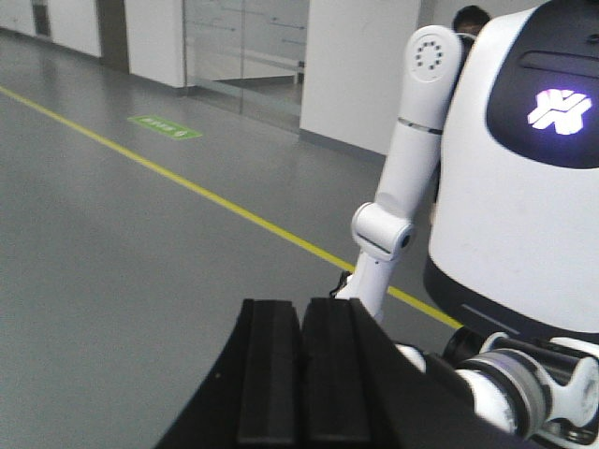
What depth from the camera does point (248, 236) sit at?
2515 millimetres

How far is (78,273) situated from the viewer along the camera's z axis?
2.039 meters

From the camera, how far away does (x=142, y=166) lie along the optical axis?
3.336 m

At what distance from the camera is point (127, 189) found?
2.943 meters

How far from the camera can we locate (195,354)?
1.649 metres

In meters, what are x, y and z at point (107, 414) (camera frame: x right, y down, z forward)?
(-0.575, 0.614, 1.389)

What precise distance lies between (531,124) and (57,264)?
2.094 metres

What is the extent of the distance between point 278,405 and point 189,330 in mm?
1787

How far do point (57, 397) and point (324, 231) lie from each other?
156.4 centimetres

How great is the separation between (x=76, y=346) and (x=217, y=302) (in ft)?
1.782

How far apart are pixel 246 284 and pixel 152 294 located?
1.324ft

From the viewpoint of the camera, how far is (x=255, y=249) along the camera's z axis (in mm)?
2381

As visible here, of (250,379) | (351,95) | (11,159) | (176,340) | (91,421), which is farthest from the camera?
(351,95)

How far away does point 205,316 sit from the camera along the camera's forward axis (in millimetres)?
1850

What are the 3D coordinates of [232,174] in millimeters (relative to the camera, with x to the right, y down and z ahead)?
(-493, -254, 3369)

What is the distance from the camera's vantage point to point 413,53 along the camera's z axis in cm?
67.9

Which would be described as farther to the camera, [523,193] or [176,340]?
[176,340]

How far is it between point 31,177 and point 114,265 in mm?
1280

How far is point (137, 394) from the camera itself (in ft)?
4.818

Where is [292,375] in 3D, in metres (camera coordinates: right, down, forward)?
(-0.001, 0.032, 0.089)

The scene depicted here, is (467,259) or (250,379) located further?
(467,259)

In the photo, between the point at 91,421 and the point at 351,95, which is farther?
the point at 351,95

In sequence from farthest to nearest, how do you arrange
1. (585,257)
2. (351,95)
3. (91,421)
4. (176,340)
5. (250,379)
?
1. (351,95)
2. (176,340)
3. (91,421)
4. (585,257)
5. (250,379)
